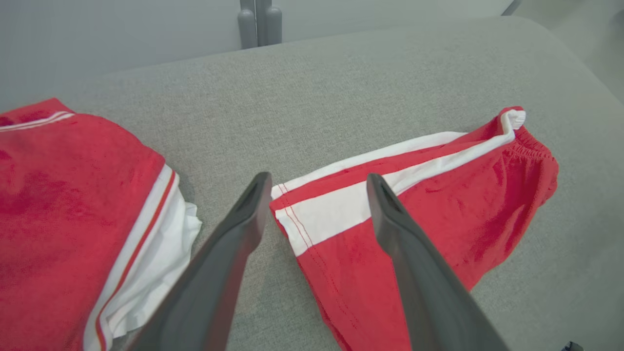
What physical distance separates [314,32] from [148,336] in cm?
73.6

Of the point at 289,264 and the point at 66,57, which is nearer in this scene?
the point at 289,264

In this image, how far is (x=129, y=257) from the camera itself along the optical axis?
157mm

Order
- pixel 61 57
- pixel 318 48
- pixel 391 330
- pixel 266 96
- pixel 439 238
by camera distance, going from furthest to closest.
1. pixel 61 57
2. pixel 318 48
3. pixel 266 96
4. pixel 439 238
5. pixel 391 330

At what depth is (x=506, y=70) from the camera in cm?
39.2

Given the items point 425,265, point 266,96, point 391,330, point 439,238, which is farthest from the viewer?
point 266,96

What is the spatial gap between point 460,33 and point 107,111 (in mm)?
561

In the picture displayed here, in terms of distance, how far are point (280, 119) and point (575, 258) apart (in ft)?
1.312

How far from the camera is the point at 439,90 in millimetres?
338

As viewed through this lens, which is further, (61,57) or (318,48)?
(61,57)

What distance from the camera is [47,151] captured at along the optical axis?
0.134 meters

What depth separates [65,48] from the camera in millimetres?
450

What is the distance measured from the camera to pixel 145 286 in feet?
0.575

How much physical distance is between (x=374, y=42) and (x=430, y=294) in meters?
0.405

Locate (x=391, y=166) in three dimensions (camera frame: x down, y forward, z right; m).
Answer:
(-0.002, 0.257, 0.086)

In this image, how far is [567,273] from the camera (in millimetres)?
268

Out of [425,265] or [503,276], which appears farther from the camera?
[503,276]

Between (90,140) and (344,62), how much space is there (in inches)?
11.93

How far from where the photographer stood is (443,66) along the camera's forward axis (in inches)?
14.51

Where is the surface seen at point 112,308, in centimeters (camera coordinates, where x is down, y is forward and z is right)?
(10.0, 16.2, -14.2)

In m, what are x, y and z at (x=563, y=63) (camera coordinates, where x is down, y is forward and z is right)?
(-0.214, 0.453, 0.507)

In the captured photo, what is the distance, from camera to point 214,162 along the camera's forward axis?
0.243 metres

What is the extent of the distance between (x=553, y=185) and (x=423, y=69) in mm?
225
